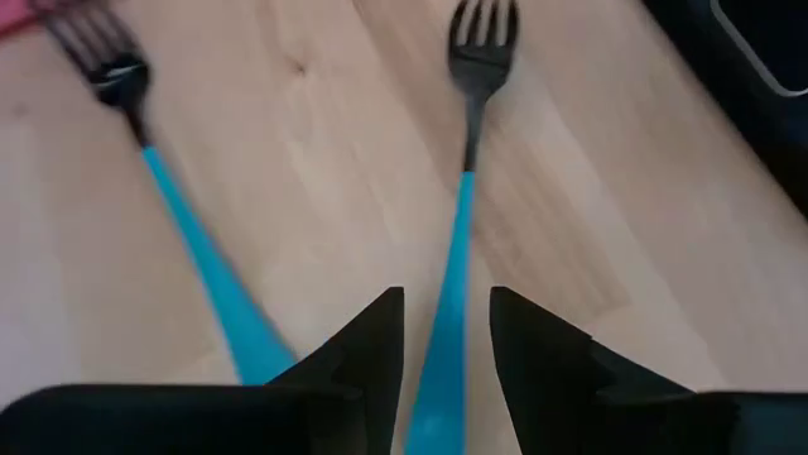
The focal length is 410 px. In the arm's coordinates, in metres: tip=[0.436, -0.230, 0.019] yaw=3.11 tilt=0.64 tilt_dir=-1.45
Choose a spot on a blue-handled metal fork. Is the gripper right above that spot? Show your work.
Blue-handled metal fork: at (465, 192)
Where the gripper would land: (447, 310)
Gap right in the picture ≈ 0.007 m
Gap up in the picture ≈ 0.038 m
Picture right, in the arm's axes = (cos(yaw), sin(yaw)) = (cos(3.11), sin(3.11)) = (-1.000, 0.032)
Picture up, in the arm's axes = (-sin(yaw), cos(yaw)) = (-0.032, -1.000)
Move = gap right × picture right + gap up × picture up = 0.007 × (-1.000, 0.032) + 0.038 × (-0.032, -1.000) = (-0.008, -0.038) m
Goal = tip + move = (0.436, -0.230) + (-0.008, -0.038) = (0.428, -0.268) m
Length of the move = √((-0.008)² + (-0.038)²) = 0.039 m
Lined up (within 0.02 m)? 0.039 ≥ 0.02, so no
